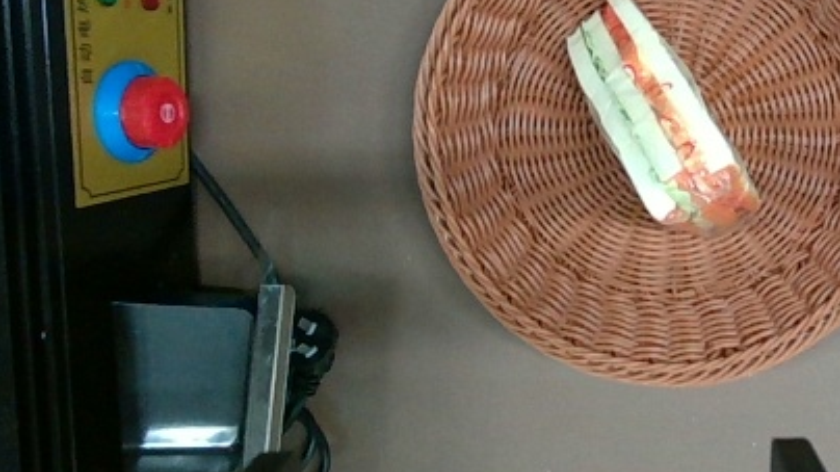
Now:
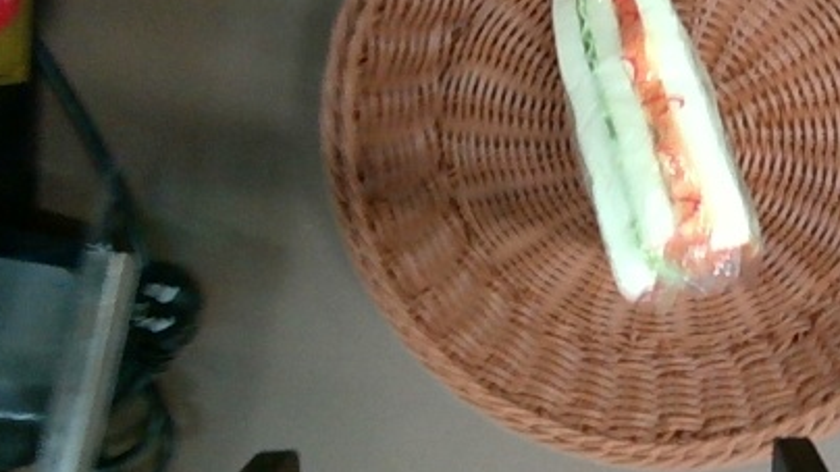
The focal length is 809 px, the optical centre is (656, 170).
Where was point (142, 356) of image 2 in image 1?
[298, 383]
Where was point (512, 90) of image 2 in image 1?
[548, 118]
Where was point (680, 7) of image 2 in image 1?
[660, 30]
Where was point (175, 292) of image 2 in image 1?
[315, 326]
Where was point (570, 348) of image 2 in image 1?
[629, 308]
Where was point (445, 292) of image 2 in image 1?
[526, 278]
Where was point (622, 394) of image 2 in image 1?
[675, 332]
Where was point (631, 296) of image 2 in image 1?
[660, 218]
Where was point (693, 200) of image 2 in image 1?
[689, 145]
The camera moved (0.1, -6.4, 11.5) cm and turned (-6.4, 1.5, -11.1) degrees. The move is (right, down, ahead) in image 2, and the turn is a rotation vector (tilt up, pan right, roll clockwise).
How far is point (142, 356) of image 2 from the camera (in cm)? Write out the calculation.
In image 1: (298, 383)
Lens distortion: small
Corrected for the turn = (298, 383) rotated by (6.4, -1.5, 11.1) degrees = (254, 218)
Parallax in y = 218 − 356 = -138 px
Pixels from centre = 218 − 170 = 48 px
Depth = (focal length × move down − pixels from centre × move ahead) / parallax = (809 × (-6.4) − 48 × 11.5) / (-138) = (-5177.6 − 552) / (-138) = -5729.6 / (-138) = 41.5 cm
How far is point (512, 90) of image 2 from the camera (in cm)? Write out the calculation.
In image 1: (548, 118)
Lens distortion: small
Corrected for the turn = (548, 118) rotated by (6.4, -1.5, 11.1) degrees = (546, 4)
Parallax in y = 4 − 90 = -86 px
Pixels from centre = 4 − 170 = -166 px
Depth = (focal length × move down − pixels from centre × move ahead) / parallax = (809 × (-6.4) − (-166) × 11.5) / (-86) = (-5177.6 − (-1909)) / (-86) = -3268.6 / (-86) = 38.0 cm
